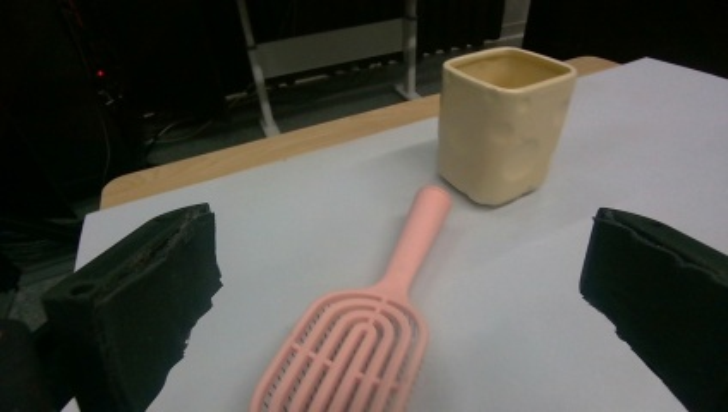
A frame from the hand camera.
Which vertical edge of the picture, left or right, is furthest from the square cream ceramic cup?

Left

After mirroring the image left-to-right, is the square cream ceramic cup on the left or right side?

Left

